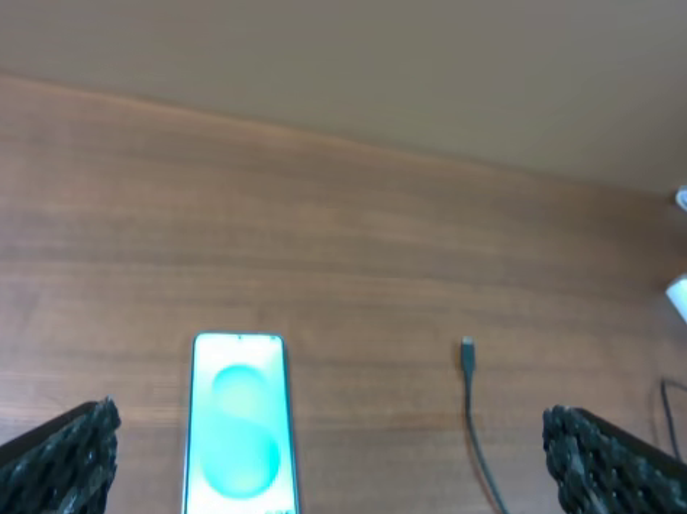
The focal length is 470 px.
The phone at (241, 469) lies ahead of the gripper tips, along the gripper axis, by 14.1 centimetres.
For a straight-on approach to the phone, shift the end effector 6.3 centimetres left and 18.1 centimetres down.
